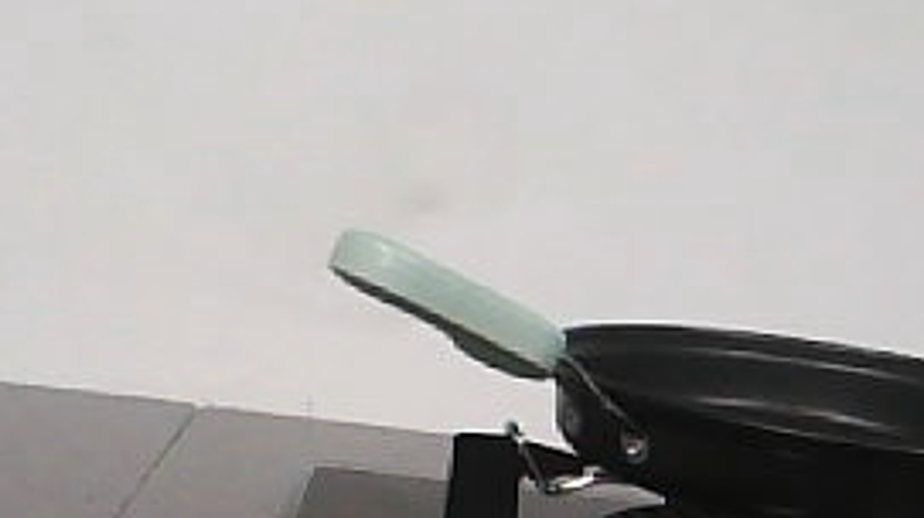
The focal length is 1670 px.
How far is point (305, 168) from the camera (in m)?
0.72
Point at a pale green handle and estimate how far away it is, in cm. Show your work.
Pixel: (499, 328)
Endpoints: (336, 249), (559, 361)
Size in pixels = √((559 - 336)² + (361 - 249)²) = 250 px
Physical size ≈ 5.9 cm
Distance from the camera = focal length × physical size / size in pixels = 1670 × 5.9 / 250 = 39.4 cm
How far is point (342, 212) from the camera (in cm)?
72.7
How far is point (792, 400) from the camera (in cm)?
53.7
